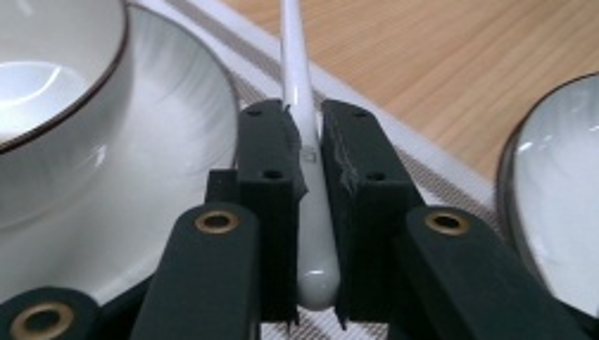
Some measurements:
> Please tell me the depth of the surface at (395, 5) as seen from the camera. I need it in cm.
31.7
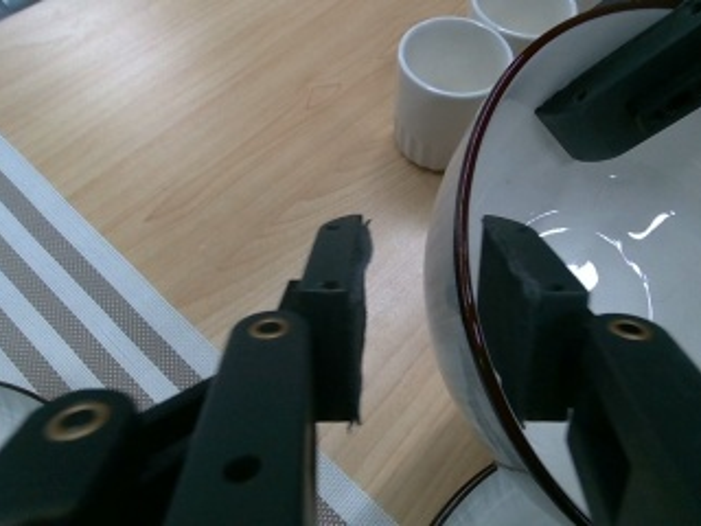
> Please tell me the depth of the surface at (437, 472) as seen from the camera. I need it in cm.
22.1
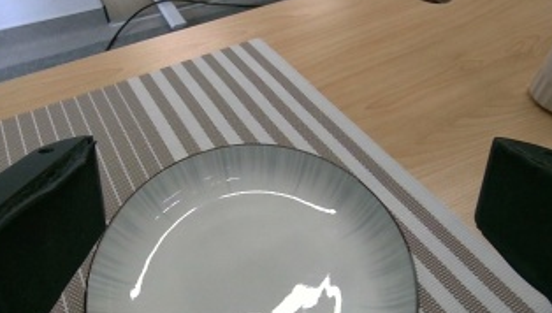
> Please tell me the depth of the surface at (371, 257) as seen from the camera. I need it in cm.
23.4
